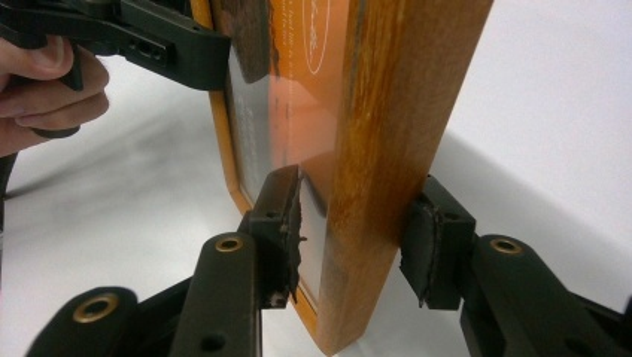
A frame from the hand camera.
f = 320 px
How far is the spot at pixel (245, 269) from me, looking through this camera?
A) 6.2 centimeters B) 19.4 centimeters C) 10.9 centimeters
A
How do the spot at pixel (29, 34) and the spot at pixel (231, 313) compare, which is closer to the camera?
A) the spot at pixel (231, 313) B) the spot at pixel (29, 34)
A
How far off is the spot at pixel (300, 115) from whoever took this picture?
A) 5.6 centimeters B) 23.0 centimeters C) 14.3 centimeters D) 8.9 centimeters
D
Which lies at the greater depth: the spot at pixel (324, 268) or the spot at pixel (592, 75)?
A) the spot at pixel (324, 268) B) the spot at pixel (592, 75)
B
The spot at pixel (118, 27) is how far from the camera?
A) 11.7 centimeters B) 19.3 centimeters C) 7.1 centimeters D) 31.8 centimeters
A
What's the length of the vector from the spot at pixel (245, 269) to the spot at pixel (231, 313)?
1.1 centimeters.
